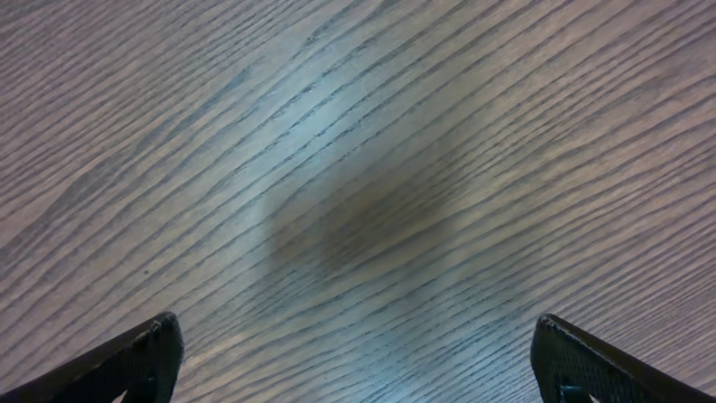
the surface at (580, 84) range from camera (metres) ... 0.191
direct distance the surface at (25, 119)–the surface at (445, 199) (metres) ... 0.231
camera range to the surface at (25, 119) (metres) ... 0.193
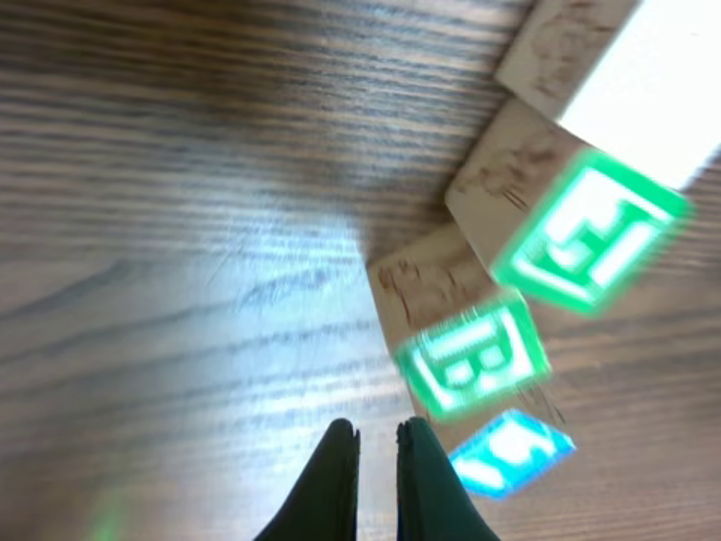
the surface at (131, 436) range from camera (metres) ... 0.149
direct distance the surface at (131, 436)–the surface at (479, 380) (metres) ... 0.107
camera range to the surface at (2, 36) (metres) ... 0.083
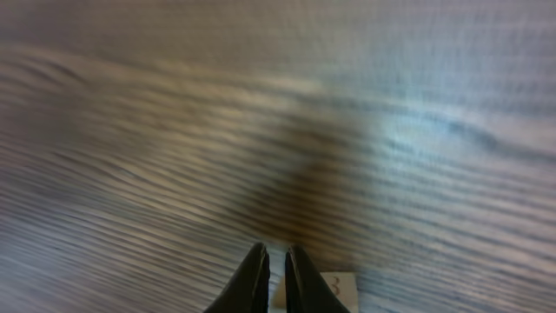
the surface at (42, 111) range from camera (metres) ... 0.154
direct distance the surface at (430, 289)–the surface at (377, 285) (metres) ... 0.020
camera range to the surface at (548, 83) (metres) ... 0.103
